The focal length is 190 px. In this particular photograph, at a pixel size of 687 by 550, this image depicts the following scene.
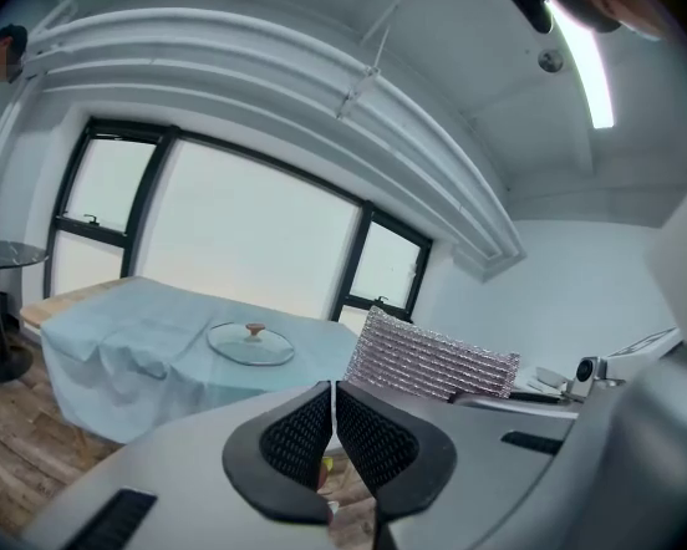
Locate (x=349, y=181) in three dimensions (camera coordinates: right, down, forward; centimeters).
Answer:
(4.7, -72.4, 137.5)

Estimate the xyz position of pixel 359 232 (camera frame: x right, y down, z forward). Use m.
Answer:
(0.134, -0.369, 1.598)

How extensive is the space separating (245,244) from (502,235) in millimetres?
2496

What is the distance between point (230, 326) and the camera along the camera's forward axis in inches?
25.32

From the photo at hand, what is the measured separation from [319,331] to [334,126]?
51.90 inches

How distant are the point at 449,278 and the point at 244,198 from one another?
2008 millimetres

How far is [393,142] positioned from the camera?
1.10 meters

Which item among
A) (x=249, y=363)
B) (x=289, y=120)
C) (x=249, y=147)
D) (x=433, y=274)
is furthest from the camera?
(x=433, y=274)

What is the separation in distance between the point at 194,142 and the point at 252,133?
1.736 feet

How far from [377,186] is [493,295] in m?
2.05

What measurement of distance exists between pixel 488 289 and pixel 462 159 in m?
1.84

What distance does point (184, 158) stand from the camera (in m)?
1.02

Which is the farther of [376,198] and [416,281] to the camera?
[416,281]

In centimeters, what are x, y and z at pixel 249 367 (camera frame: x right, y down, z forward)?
(-26.2, 25.9, 45.5)

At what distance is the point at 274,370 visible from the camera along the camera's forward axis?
490 mm

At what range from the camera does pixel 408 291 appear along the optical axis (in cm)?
200.6

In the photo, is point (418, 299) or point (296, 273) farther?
point (418, 299)

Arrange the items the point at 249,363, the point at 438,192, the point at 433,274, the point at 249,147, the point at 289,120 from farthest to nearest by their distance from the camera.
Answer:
the point at 433,274, the point at 438,192, the point at 249,147, the point at 289,120, the point at 249,363

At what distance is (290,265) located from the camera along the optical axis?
1.46 m

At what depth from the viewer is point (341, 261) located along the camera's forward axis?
1.63m

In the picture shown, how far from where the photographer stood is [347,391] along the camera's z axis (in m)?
0.09

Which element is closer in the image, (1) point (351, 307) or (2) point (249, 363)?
(2) point (249, 363)

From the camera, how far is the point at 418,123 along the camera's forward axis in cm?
89.9
